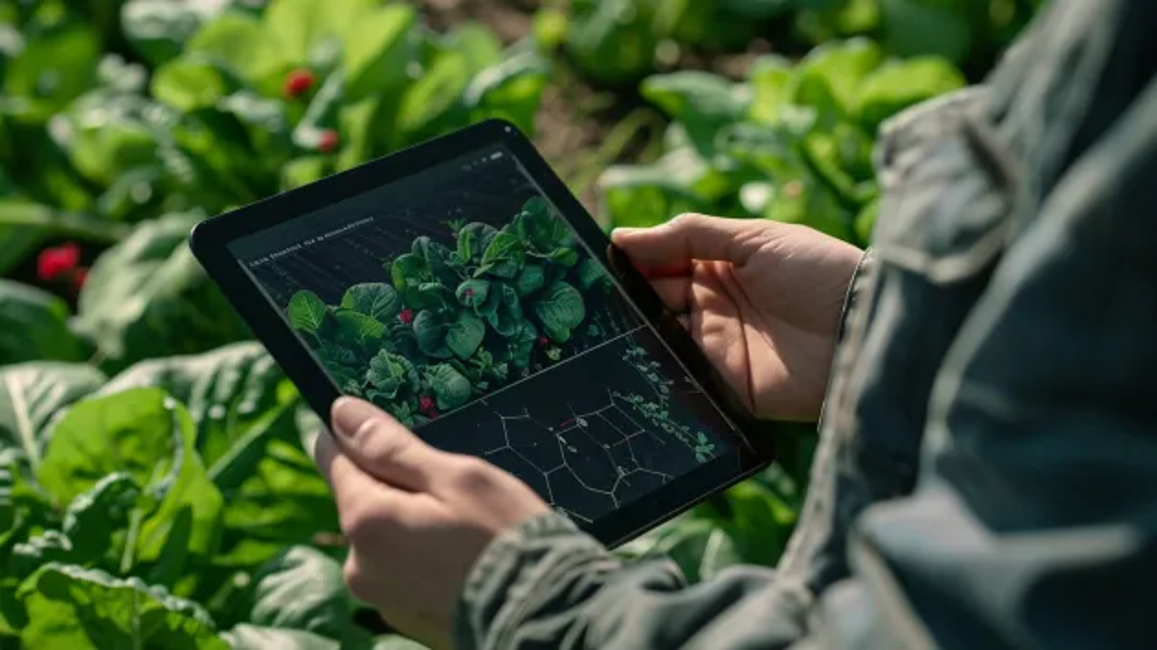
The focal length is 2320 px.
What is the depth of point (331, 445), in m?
0.885
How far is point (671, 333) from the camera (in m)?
1.024
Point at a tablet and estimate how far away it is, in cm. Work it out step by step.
Location: (489, 329)
Opposite edges: (258, 202), (753, 472)
Size in the image = sqrt((753 - 258)**2 + (472 - 202)**2) = 564 px
Actual size ~ 24.0 cm
Distance from the camera = focal length * actual size / size in the image = 2320 * 24.0 / 564 = 98.7 cm
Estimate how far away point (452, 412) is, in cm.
96.3
